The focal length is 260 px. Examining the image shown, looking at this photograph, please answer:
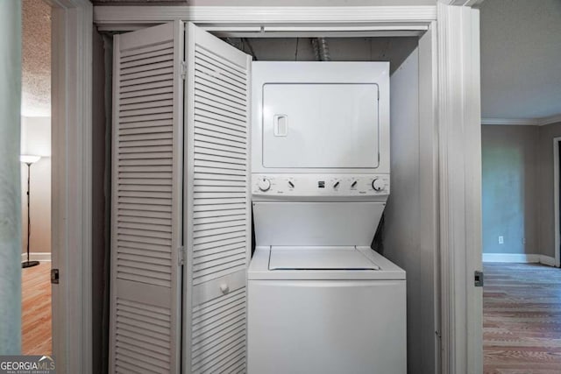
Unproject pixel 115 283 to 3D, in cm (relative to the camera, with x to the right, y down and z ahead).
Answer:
(-88, 51, 137)

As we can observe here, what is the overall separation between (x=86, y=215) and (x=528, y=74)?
4.40 metres

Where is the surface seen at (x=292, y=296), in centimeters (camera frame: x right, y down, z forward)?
(6, 55, 130)

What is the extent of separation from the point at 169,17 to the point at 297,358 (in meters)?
1.86

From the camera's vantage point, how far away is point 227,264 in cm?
145

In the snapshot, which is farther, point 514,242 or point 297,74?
point 514,242

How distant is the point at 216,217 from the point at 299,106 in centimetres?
81

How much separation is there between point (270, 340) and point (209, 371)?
0.37m

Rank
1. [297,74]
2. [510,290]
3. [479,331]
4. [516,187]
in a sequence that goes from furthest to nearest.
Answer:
[516,187]
[510,290]
[297,74]
[479,331]

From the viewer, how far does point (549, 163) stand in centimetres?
485

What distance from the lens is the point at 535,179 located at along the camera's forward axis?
16.4 feet

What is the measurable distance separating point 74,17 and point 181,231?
3.84 feet

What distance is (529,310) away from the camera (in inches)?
120

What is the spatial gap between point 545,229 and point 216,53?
6564 mm

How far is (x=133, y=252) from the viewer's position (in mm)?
1344

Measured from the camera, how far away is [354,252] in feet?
5.41

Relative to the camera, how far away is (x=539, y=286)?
3803 millimetres

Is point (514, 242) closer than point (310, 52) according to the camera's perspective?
No

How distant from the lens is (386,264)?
1417 mm

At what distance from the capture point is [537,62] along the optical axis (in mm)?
2654

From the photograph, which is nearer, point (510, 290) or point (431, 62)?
point (431, 62)

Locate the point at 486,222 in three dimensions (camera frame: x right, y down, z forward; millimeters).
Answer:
(3967, 677, 4996)

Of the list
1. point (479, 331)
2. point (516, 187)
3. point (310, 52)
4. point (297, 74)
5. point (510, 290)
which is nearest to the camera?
point (479, 331)
